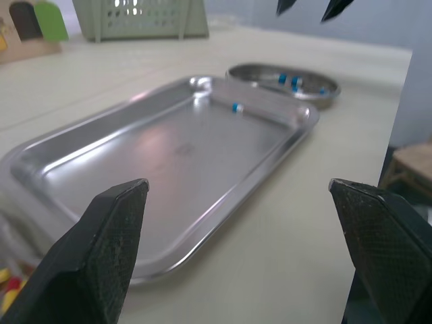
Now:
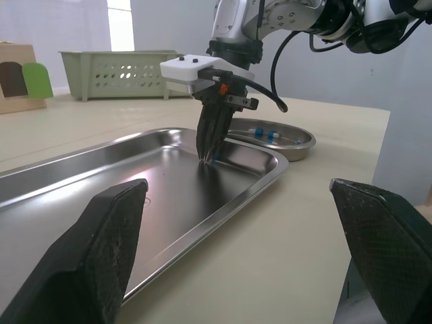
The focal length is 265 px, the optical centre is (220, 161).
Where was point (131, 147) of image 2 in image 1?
[164, 97]
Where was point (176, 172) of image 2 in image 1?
[212, 122]
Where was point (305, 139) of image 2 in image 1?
[330, 86]
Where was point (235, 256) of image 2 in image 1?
[280, 200]
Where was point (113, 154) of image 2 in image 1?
[150, 105]
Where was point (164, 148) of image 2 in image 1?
[194, 97]
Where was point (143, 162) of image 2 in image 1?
[178, 112]
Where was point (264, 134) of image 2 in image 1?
[288, 80]
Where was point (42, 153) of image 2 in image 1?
[81, 105]
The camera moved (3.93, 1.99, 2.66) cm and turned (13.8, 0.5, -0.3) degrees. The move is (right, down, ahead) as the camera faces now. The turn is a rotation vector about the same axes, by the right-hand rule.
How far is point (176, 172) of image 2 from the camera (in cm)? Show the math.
In image 1: (212, 122)
Lens distortion: small
Without the rotation = (212, 122) rotated by (-13.8, -0.5, 0.3) degrees = (210, 186)
Shift in x = 210 - 176 = 34 px
Pixels from centre = 210 - 220 = -10 px
Depth = (focal length · move right - pixels from centre · move ahead) / shift = (265 · 3.93 - (-10) · 2.66) / 34 = (1041.45 - (-26.6)) / 34 = 1068.05 / 34 = 31.4 cm
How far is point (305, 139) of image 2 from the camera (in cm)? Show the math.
In image 1: (330, 86)
Lens distortion: small
Without the rotation = (330, 86) rotated by (-13.8, -0.5, 0.3) degrees = (324, 152)
Shift in x = 324 - 305 = 19 px
Pixels from centre = 324 - 220 = 104 px
Depth = (focal length · move right - pixels from centre · move ahead) / shift = (265 · 3.93 - 104 · 2.66) / 19 = (1041.45 - 276.64) / 19 = 764.81 / 19 = 40.3 cm
